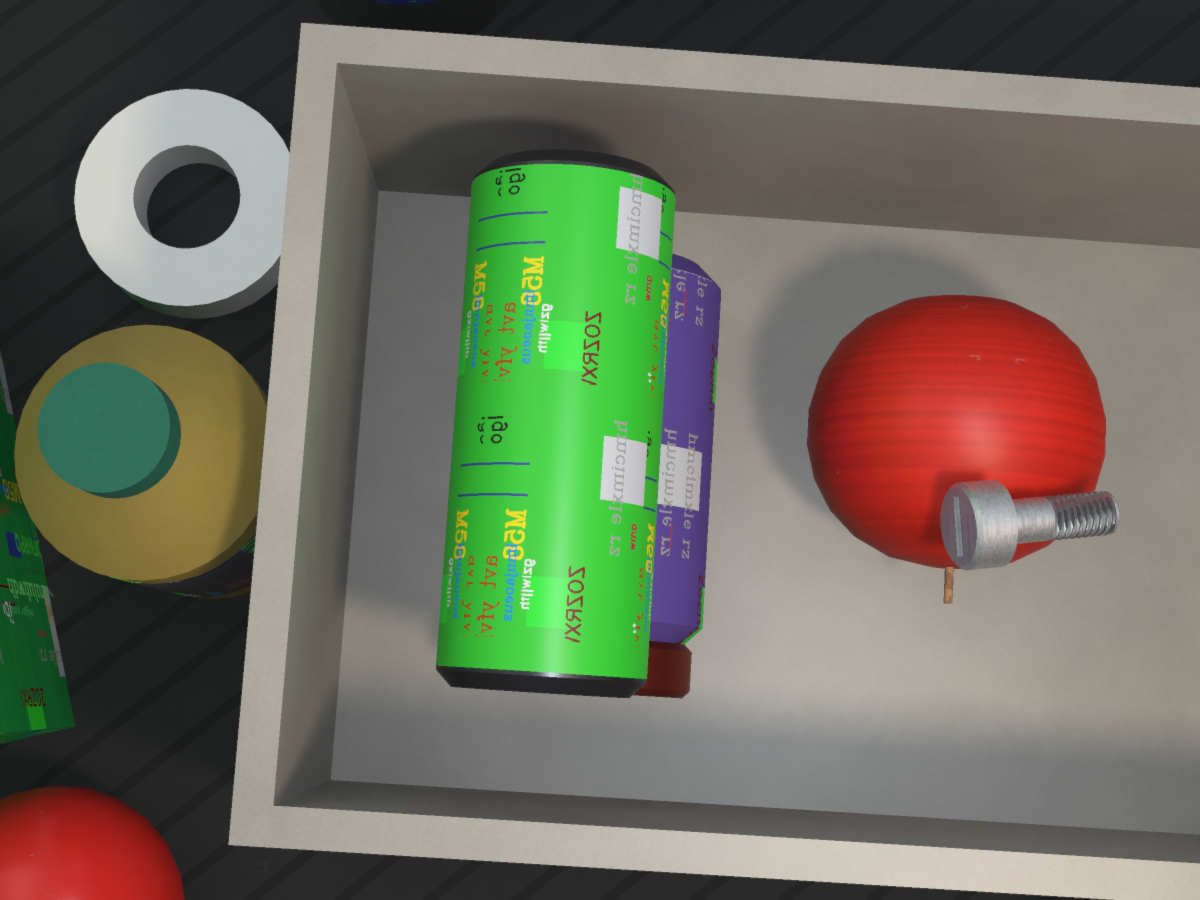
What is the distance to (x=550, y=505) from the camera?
43.7 cm

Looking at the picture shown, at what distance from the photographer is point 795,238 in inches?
22.35

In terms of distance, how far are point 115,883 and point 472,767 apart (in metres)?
0.111

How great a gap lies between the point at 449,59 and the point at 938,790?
0.261m

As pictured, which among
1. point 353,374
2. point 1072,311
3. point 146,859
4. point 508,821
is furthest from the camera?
point 1072,311

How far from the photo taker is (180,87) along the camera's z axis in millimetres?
571

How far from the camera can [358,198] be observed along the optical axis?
1.685ft

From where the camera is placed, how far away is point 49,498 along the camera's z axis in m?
0.443

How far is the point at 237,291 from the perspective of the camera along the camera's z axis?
544 mm

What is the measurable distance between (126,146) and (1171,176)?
0.997 feet

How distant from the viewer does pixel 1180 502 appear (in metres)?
0.561

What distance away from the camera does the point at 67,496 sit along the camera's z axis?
43.7 centimetres

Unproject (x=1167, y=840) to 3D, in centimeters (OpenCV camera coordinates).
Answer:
(15.9, 10.9, 51.0)

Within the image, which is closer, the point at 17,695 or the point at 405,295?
the point at 17,695

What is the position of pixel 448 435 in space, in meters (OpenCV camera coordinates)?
(-0.046, -0.004, 0.556)

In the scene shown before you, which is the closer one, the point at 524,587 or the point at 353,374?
the point at 524,587

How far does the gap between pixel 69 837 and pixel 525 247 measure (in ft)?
0.655
